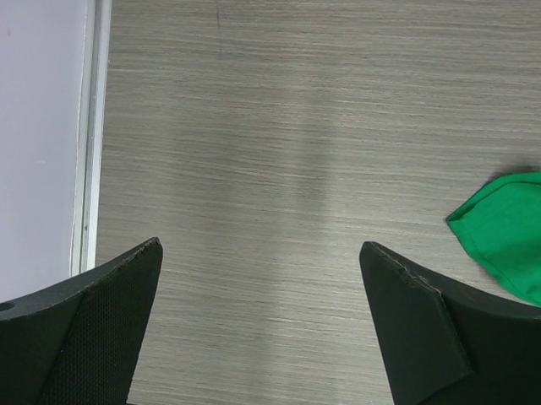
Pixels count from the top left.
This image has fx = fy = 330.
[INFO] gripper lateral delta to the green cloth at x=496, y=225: 9 inches to the right.
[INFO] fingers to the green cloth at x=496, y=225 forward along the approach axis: 4 inches.
